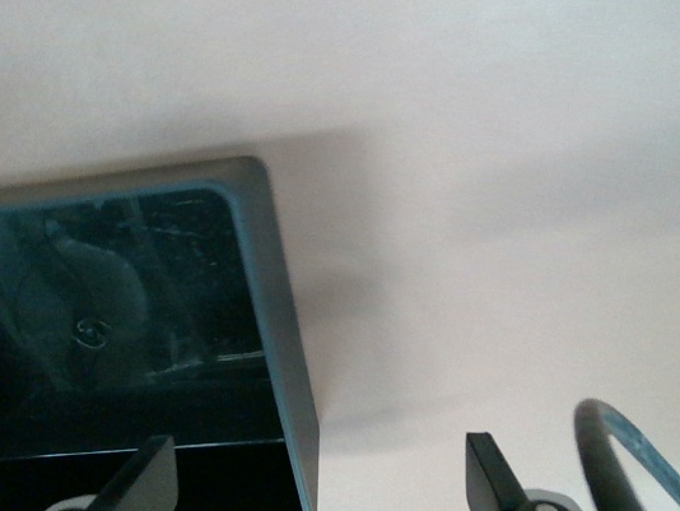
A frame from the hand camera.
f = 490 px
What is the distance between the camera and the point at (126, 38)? ~28.0 cm.
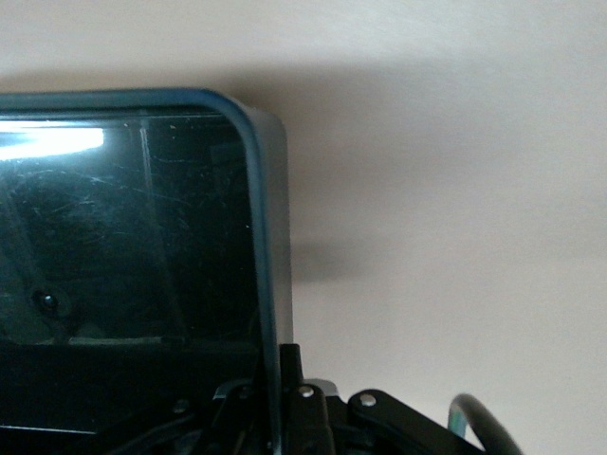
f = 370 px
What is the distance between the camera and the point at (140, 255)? ~22.9 cm.
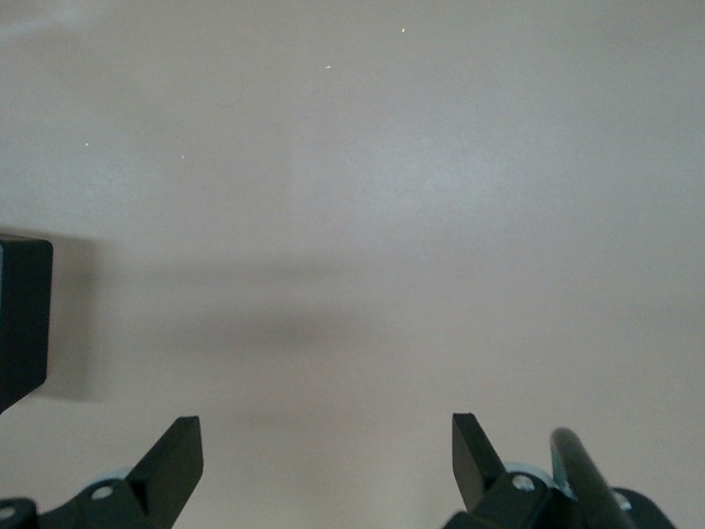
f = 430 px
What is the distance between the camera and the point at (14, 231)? ~62.0 cm.
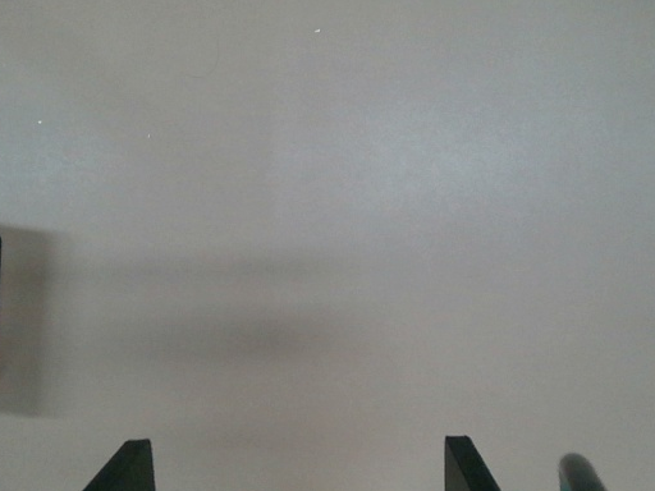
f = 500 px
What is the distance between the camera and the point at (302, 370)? ~63.0 cm.
